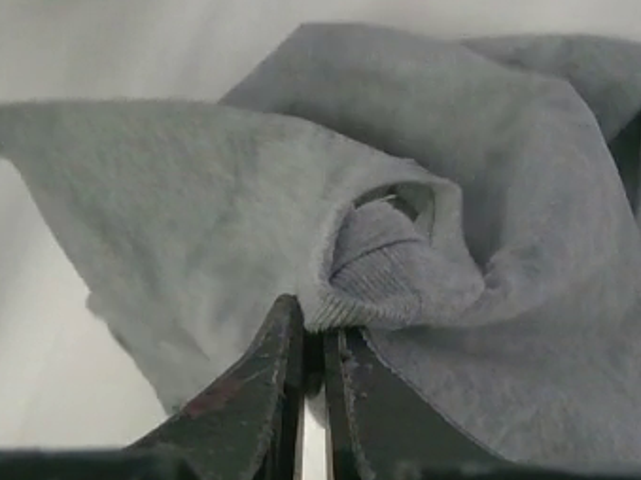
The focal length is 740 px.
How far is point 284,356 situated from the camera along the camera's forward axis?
0.355 ft

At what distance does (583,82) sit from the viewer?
353 mm

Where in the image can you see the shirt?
(528, 203)

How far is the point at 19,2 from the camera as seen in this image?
0.652 meters

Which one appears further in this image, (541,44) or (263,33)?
(263,33)

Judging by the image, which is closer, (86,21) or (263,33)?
(263,33)

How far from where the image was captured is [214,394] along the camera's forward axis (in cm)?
9.5

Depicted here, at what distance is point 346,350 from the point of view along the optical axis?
0.368 ft

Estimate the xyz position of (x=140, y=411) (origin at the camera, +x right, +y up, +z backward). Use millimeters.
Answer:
(-119, -113, -498)

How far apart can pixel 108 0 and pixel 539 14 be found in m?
0.354

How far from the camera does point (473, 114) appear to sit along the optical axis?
352 mm

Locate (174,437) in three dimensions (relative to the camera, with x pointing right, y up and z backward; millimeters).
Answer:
(-15, -21, -80)

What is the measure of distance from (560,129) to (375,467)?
27.0cm

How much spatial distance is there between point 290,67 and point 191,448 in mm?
376

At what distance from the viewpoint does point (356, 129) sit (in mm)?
397

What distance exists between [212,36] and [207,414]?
0.466 meters

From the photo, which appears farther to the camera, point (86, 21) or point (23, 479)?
point (86, 21)

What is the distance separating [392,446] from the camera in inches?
3.04
